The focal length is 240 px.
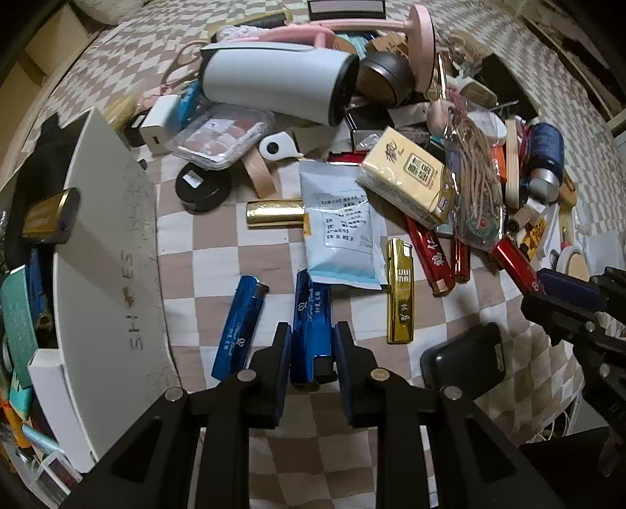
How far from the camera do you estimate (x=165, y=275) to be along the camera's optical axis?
148 mm

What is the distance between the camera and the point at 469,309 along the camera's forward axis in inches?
5.90

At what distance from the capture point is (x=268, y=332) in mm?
144

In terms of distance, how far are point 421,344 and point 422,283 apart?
4.2 centimetres

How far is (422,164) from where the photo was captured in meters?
0.13

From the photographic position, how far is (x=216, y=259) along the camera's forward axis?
0.15 meters

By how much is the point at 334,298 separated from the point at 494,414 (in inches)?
7.33

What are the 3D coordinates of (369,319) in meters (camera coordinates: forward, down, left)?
(0.145, 0.031, -0.037)

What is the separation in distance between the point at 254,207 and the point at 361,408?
0.409ft

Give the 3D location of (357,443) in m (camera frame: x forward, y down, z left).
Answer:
(0.135, 0.122, -0.033)

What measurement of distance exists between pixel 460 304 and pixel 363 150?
13.2 centimetres

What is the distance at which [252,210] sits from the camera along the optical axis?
0.473 ft

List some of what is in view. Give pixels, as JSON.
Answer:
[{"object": "shiny blue lighter", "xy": [312, 329]}, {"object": "gold lighter", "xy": [49, 217]}, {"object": "open flap lid", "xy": [110, 251]}]

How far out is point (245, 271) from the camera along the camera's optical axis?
0.486 feet

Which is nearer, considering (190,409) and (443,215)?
(190,409)

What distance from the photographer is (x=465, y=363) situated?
130mm

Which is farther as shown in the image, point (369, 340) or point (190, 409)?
point (369, 340)
